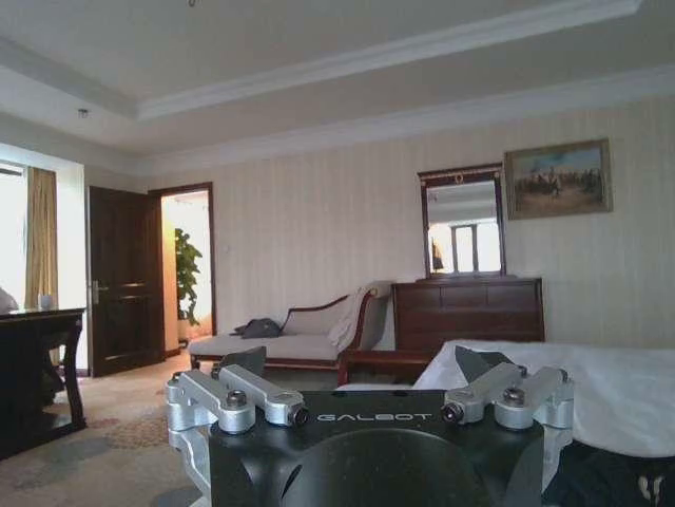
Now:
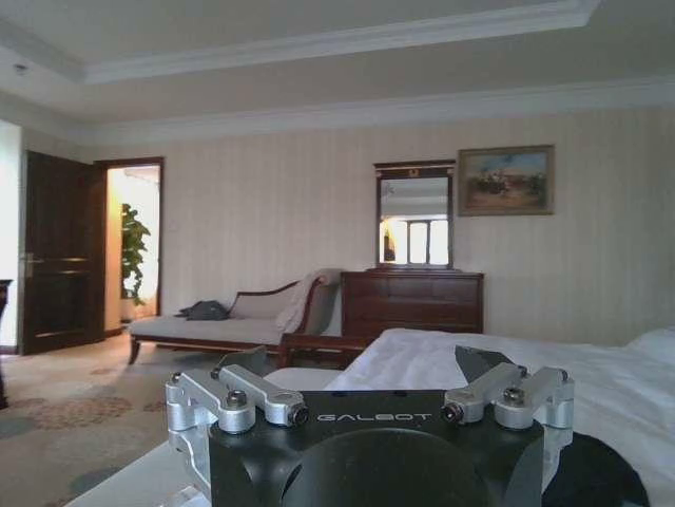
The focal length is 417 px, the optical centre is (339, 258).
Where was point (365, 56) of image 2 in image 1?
[404, 68]
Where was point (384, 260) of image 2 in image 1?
[434, 269]
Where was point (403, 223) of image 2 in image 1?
[449, 230]
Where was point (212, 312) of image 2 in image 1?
[266, 329]
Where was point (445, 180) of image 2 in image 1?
[492, 183]
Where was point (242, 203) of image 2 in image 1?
[288, 221]
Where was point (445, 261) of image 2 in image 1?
[498, 267]
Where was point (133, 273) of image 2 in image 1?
[187, 294]
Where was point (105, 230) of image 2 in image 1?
[161, 255]
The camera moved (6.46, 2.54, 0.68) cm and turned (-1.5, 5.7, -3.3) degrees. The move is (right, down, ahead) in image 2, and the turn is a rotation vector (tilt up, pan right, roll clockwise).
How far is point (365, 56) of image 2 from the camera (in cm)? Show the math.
Same point in image 1: (404, 68)
Lens distortion: small
Without the rotation = (404, 68) rotated by (1.5, -5.7, 3.3) degrees = (374, 60)
Shift in x = 374 - 365 = 9 px, too small to triangulate
Estimated depth ≈ 308.7 cm
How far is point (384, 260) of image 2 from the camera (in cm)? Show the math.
Same point in image 1: (434, 269)
Lens distortion: small
Without the rotation = (434, 269) rotated by (1.5, -5.7, 3.3) degrees = (391, 262)
Shift in x = 391 - 384 = 7 px, too small to triangulate
Estimated depth ≈ 388.9 cm
